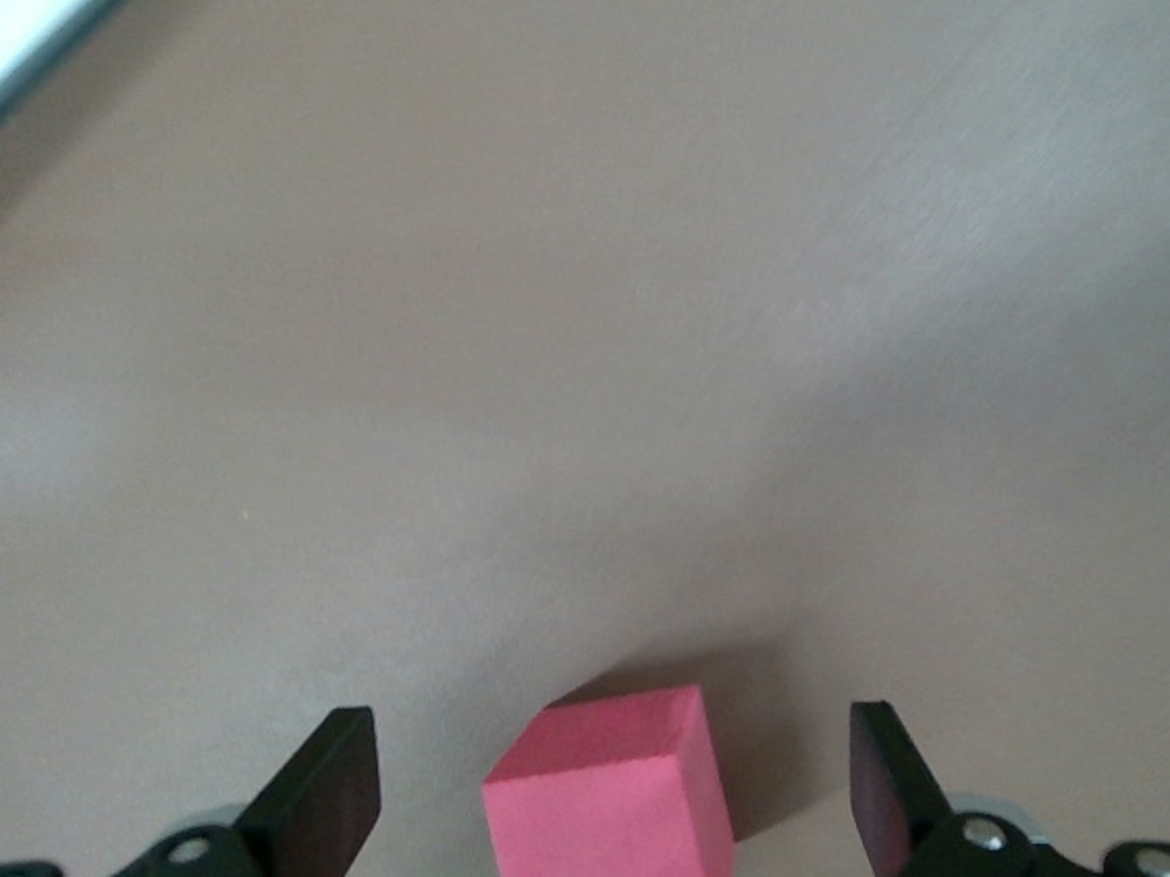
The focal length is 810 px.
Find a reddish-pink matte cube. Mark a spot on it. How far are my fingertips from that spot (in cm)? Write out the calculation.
Where the fingertips would meet: at (617, 713), depth ≈ 16.4 cm
Reddish-pink matte cube: at (607, 813), depth ≈ 22.9 cm
Forward = object depth - fingertip depth = 22.9 - 16.4 = 6.5 cm
Right of the fingertips ≈ -0.7 cm
Down from the fingertips ≈ 5.3 cm
Total distance = sqrt(forward^2 + right^2 + down^2) = sqrt(6.5^2 + (-0.7)^2 + 5.3^2) = 8.4 cm
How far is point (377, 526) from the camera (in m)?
0.300
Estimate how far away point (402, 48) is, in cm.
29.4
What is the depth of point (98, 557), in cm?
31.8
